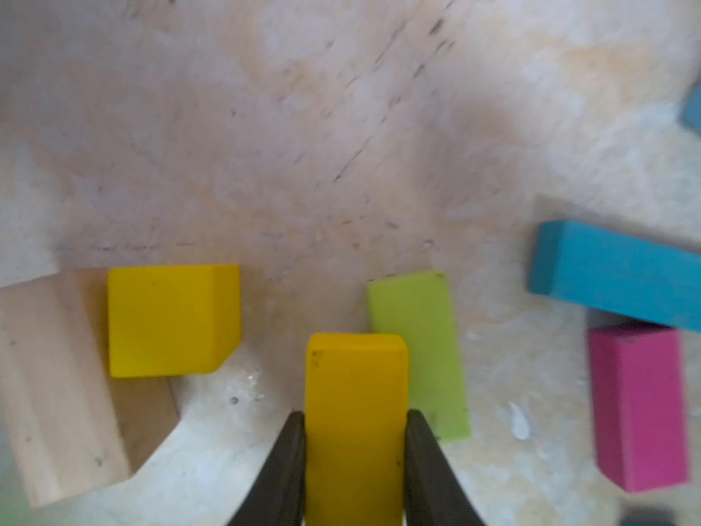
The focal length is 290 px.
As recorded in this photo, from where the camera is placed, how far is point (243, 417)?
118mm

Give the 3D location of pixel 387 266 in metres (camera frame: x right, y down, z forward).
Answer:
(0.015, 0.001, 0.121)

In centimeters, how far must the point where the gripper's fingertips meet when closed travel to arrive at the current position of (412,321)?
3.9

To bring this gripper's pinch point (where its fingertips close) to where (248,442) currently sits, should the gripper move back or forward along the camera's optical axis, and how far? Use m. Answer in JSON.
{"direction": "forward", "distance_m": 0.023}

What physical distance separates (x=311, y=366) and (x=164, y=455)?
82mm

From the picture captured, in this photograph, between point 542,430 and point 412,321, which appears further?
point 542,430

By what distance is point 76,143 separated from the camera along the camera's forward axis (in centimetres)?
11.0

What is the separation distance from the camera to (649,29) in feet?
0.421

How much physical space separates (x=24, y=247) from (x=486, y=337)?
0.182m

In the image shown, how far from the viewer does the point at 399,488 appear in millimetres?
83

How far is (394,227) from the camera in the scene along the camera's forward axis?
0.121 meters

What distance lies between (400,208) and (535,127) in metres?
0.067

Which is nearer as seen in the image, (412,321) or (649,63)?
(412,321)

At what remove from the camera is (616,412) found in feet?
0.393

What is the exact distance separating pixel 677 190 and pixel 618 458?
0.113 metres

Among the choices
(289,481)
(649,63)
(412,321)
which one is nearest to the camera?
(289,481)

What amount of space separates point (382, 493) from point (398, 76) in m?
0.137

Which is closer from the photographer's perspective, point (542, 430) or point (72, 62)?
point (72, 62)

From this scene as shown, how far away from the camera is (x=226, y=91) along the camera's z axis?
114 mm

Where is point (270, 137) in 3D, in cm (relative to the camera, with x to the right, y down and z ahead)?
(-3.1, -4.6, 11.6)

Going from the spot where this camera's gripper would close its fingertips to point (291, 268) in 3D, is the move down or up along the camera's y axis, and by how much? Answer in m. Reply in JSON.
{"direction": "up", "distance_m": 0.048}

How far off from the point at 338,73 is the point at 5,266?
0.141 metres

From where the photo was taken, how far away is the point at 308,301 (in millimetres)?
119

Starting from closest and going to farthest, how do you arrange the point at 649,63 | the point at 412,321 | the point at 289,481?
the point at 289,481
the point at 412,321
the point at 649,63

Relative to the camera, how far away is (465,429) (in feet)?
0.365

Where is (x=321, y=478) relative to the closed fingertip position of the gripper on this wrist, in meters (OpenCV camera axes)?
(-0.009, 0.007, -0.013)

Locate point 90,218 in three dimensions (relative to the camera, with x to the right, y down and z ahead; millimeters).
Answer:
(-97, -16, 111)
